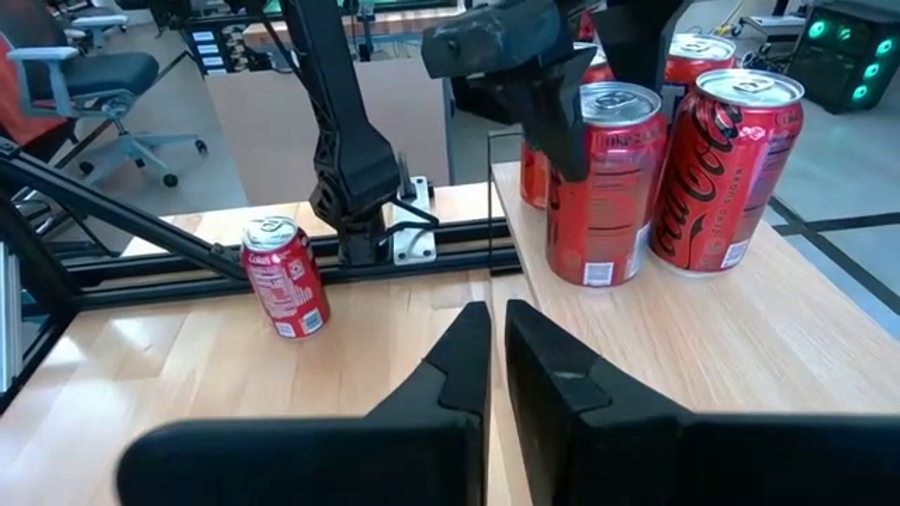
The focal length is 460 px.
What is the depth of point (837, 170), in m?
2.139
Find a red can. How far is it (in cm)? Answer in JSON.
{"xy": [276, 252], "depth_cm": 41.6}
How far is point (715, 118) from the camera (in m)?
0.254
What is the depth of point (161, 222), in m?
0.488
